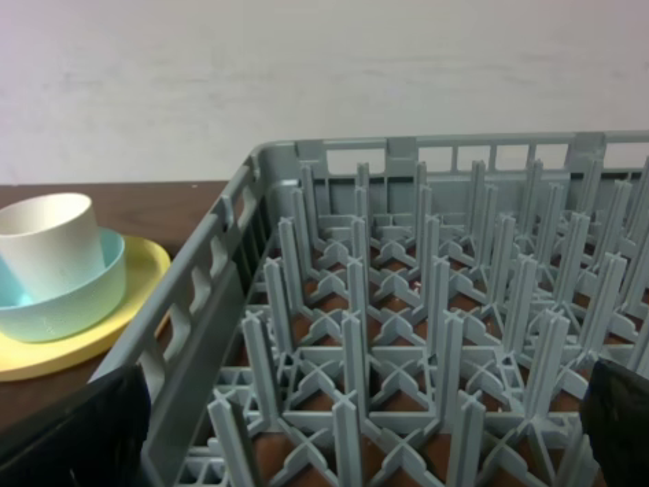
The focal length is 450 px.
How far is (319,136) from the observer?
1.966ft

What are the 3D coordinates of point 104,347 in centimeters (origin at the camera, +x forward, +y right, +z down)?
(35.3, -16.7, 8.0)

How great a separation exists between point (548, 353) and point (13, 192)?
0.732 meters

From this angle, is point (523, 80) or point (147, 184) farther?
point (147, 184)

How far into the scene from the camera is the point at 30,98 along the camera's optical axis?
2.072 feet

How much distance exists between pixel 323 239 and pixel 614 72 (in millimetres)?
404

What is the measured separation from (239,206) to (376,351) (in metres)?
0.203

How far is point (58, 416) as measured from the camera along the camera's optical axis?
0.237ft

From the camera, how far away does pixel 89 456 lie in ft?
0.262

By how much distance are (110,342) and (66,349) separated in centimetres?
3.7

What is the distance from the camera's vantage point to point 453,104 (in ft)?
1.809

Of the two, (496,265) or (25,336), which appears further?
(25,336)

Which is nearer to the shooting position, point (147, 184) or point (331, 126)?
point (331, 126)

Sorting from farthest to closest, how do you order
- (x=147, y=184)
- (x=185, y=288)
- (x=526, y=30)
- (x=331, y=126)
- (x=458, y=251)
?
(x=147, y=184) → (x=331, y=126) → (x=526, y=30) → (x=458, y=251) → (x=185, y=288)

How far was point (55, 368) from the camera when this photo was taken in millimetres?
338

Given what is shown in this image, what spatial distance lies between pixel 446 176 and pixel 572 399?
0.257 m

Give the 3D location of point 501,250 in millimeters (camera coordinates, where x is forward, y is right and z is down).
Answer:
(322, 132, 5)

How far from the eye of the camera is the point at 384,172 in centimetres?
46.6

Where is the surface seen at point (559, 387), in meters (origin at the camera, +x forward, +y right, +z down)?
(0.275, 0.151, 0.093)

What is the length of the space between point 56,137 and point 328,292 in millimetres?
506

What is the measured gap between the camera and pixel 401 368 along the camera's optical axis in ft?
0.968

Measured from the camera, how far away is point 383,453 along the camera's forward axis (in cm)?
25.3

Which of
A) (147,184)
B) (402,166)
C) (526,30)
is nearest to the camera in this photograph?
(402,166)
